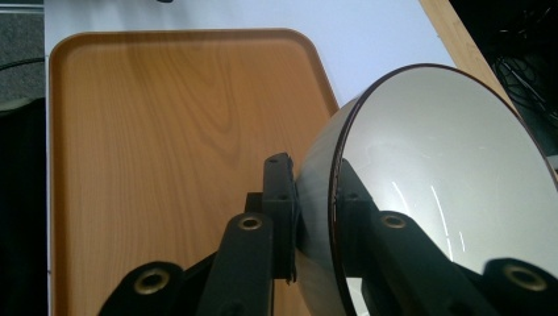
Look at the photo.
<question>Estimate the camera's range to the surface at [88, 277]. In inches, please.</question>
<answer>The surface at [88, 277] sits 8.3 in from the camera.</answer>
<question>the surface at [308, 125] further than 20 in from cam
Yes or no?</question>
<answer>no</answer>
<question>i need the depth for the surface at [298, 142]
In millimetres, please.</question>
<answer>The depth of the surface at [298, 142] is 296 mm.</answer>
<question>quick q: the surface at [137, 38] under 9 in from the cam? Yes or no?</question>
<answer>no</answer>
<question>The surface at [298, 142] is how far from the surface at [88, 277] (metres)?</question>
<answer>The 3D distance between the surface at [88, 277] and the surface at [298, 142] comes to 0.210 m.</answer>
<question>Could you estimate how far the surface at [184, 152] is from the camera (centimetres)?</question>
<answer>From where the picture was taken, the surface at [184, 152] is about 26.4 cm away.</answer>
